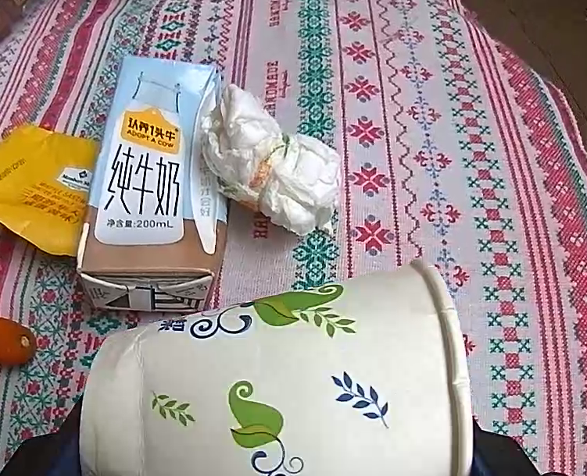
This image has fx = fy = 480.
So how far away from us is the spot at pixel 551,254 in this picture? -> ~19.2cm.
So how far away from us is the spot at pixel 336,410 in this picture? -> ~8.7cm.
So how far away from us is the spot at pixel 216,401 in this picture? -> ~9.0cm.
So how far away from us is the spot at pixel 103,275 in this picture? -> ~15.8cm.
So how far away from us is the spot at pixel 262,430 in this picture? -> ~8.6cm.
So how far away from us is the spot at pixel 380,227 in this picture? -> ~20.4cm.
